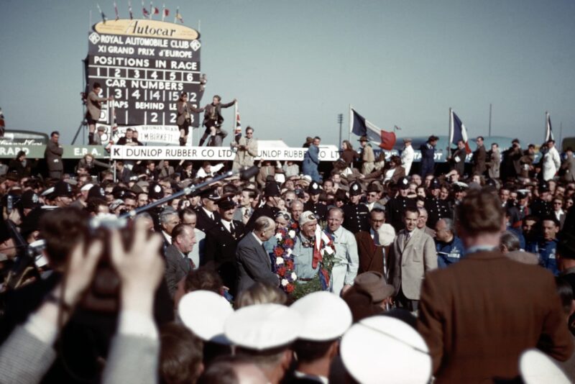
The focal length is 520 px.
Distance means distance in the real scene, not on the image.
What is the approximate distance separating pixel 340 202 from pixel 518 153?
11.3 metres

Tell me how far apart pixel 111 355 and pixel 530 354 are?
5.65 ft

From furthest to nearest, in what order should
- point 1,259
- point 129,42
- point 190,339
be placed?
point 129,42
point 1,259
point 190,339

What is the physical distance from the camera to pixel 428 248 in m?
6.70

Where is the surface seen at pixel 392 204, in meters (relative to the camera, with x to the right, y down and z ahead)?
(2.07, 0.25, 10.34)

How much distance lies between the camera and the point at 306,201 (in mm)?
10906

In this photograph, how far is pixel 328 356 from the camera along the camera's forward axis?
8.50 feet

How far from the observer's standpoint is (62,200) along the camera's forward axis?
7.21m

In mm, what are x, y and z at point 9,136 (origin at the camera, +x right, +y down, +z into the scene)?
(-9121, -1829, 17156)

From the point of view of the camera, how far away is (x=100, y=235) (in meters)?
1.59

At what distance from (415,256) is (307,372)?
4.47 meters

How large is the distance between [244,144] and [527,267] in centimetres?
1383

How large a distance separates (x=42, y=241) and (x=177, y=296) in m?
1.58

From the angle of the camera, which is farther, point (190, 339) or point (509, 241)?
point (509, 241)

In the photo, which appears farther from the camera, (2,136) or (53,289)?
(2,136)

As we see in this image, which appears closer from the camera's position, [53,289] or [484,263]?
[53,289]

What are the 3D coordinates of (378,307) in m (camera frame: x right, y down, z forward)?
(0.74, 0.93, 4.23)

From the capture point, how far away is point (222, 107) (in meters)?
19.3

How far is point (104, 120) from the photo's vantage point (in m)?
19.8

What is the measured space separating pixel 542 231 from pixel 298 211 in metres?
3.65

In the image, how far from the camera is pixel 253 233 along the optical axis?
6473mm

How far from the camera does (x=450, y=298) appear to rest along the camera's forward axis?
2.58 meters

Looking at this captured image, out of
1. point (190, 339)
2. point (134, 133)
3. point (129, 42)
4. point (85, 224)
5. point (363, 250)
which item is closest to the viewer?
point (85, 224)
